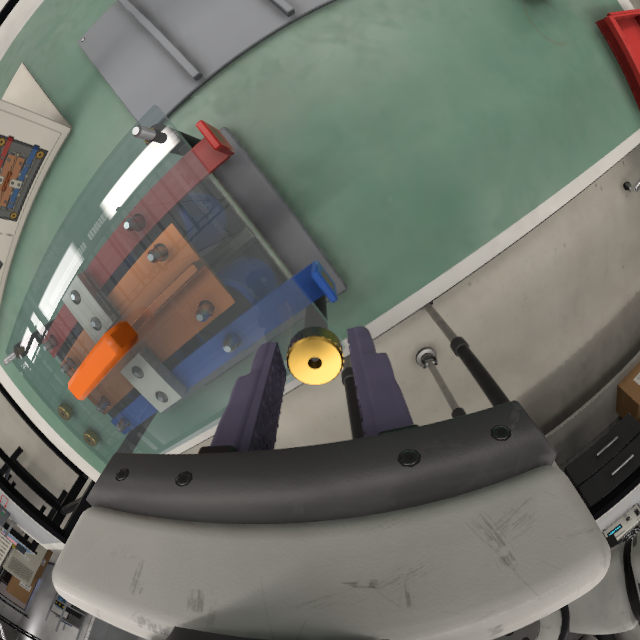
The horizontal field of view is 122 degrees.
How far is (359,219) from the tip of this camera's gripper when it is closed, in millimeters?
146

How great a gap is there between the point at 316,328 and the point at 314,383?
2.7 centimetres

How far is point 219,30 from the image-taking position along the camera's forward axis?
6.61 inches

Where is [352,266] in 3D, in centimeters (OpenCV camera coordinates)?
(2.9, -4.8, 26.5)

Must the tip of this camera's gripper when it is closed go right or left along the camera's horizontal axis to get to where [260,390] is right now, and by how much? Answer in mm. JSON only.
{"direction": "left", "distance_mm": 21}

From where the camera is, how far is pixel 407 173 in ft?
0.758

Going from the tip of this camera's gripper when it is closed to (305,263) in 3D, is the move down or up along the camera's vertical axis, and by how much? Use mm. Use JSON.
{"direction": "up", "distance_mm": 64}

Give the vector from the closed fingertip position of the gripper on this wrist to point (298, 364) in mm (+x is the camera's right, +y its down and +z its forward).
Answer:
(-8, 5, -11)

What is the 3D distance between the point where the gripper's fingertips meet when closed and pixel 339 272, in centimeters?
13.1

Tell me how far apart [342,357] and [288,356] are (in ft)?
0.083

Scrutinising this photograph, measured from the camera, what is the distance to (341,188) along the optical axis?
0.779 ft

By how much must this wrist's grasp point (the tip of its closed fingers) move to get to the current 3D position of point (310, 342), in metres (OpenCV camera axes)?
(-0.002, -0.006, -0.016)

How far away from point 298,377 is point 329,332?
0.087 feet

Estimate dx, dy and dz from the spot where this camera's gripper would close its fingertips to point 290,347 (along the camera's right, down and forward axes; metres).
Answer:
(-0.012, -0.003, -0.013)

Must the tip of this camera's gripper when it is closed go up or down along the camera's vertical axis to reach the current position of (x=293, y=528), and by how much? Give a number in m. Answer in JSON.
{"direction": "down", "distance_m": 0.021}

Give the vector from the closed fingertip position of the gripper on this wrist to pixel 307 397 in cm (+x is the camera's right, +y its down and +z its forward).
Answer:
(-5.6, 34.2, 120.3)

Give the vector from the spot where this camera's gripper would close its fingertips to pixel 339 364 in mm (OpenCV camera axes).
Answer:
(11, 5, -11)

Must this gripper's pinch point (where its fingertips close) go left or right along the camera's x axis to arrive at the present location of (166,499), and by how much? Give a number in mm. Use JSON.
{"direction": "left", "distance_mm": 32}

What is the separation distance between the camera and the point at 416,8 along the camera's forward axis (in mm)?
160

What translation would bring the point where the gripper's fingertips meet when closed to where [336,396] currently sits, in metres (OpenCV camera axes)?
(0.078, 0.336, 1.201)
